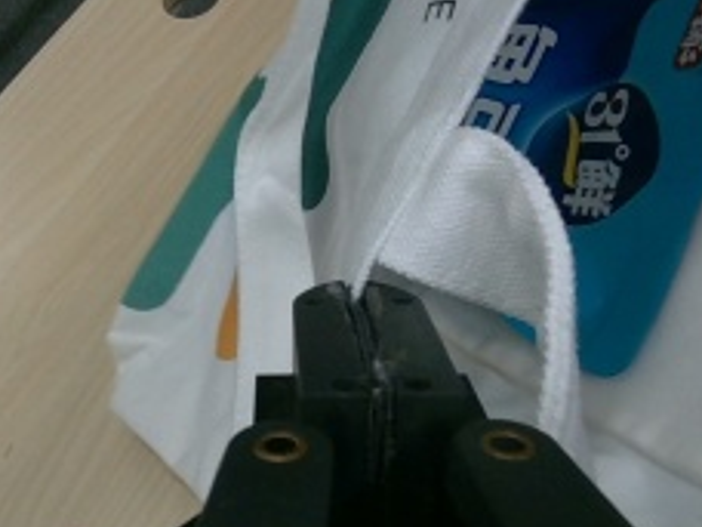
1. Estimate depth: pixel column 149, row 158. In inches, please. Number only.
19
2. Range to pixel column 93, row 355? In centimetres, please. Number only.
42
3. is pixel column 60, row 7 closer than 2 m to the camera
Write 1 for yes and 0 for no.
1
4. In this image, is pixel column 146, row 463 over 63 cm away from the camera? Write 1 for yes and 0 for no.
0
